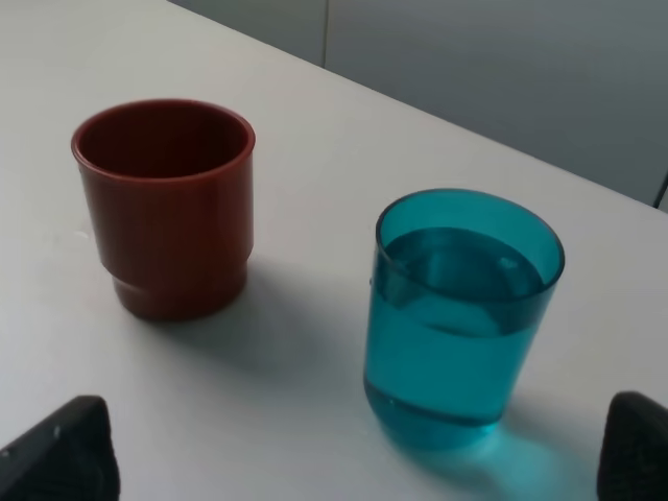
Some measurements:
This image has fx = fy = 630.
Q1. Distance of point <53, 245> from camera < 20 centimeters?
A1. no

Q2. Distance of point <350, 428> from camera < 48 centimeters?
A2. yes

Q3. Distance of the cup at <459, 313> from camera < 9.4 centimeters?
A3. no

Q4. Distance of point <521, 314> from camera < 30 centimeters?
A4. yes

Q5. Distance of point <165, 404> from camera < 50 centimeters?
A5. yes

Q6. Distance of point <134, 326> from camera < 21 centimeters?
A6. no

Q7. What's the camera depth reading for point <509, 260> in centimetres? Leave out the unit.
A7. 25.6

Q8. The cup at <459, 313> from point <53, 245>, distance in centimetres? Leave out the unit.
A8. 24.2

